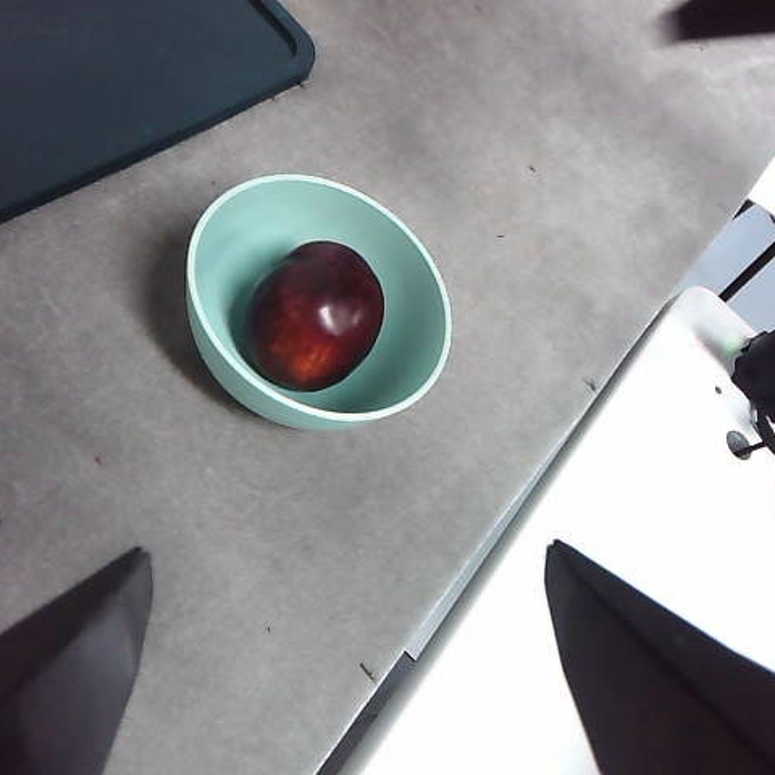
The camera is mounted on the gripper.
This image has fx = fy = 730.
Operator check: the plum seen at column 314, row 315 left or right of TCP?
left
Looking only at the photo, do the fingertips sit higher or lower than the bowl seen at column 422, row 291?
lower
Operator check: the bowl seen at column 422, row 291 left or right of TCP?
right
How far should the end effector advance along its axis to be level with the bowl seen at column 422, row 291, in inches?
about 9.2 inches
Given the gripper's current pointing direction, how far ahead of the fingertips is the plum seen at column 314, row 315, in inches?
about 7.6 inches
